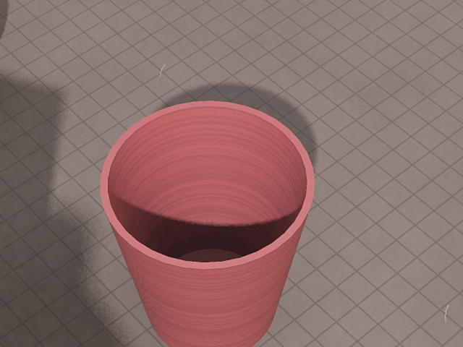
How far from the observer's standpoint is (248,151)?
1.577 ft

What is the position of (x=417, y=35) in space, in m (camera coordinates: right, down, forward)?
(0.103, -0.077, 0.623)

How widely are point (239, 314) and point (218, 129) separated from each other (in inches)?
3.13

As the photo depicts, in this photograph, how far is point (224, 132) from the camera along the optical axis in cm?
47.8

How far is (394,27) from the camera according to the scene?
627 millimetres

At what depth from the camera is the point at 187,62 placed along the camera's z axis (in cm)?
61.1

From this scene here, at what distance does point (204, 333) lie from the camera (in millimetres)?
471

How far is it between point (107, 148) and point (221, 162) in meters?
0.10

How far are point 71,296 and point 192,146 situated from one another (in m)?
0.10

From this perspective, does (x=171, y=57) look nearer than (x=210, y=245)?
No

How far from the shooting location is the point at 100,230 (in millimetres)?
540

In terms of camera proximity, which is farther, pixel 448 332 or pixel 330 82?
pixel 330 82

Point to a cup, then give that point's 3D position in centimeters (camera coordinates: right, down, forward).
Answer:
[208,213], at (-1.0, 1.8, 51.2)

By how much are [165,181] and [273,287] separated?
0.07 metres

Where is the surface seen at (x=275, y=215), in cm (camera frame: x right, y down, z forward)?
(1.9, 1.9, 49.0)

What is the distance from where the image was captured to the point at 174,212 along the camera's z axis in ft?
1.66

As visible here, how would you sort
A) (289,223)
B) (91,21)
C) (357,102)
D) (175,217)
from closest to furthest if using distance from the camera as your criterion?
(289,223), (175,217), (357,102), (91,21)

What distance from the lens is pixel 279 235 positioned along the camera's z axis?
490 mm
